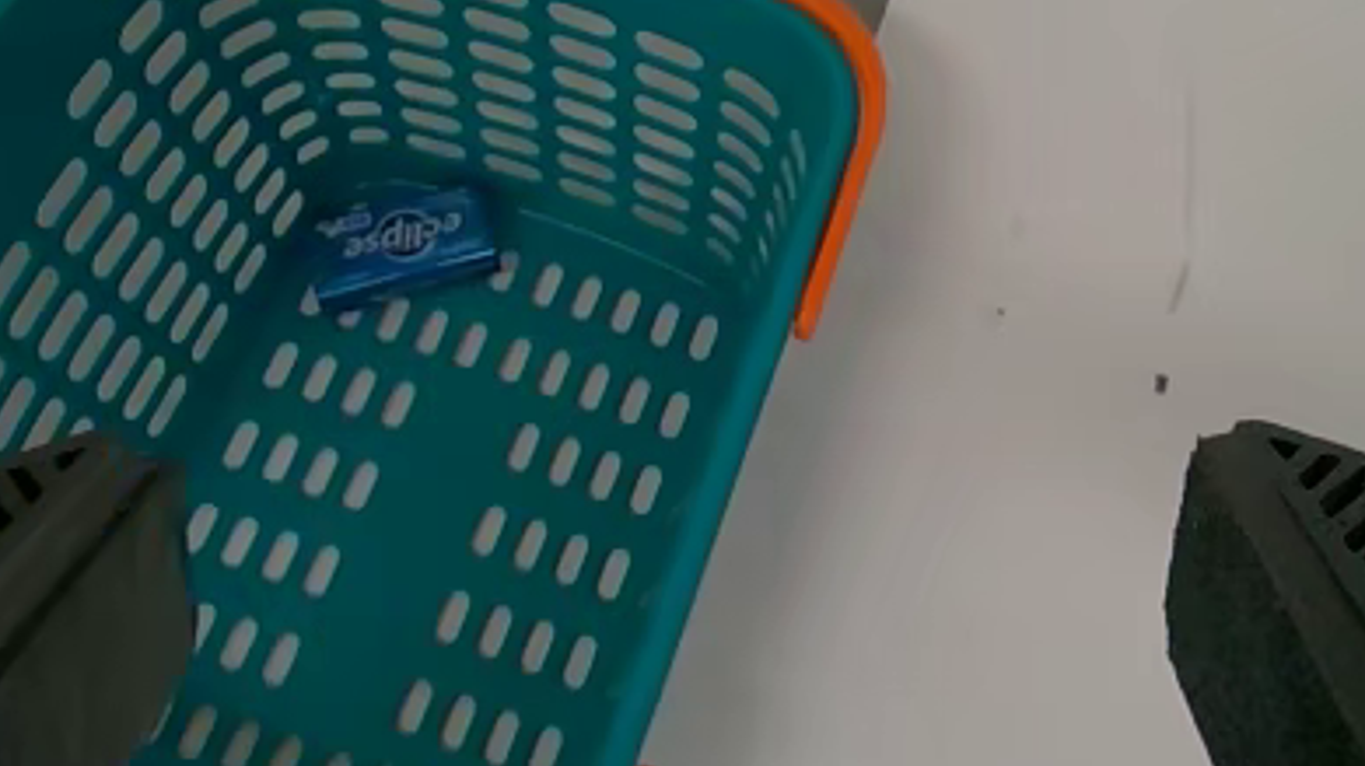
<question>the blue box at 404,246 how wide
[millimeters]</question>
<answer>43 millimeters</answer>
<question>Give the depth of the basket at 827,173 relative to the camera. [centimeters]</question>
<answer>40.0 centimeters</answer>
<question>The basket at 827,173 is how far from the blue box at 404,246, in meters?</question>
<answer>0.250 meters</answer>
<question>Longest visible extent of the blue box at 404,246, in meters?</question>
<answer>0.075 meters</answer>
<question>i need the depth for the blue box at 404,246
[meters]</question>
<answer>0.581 meters</answer>
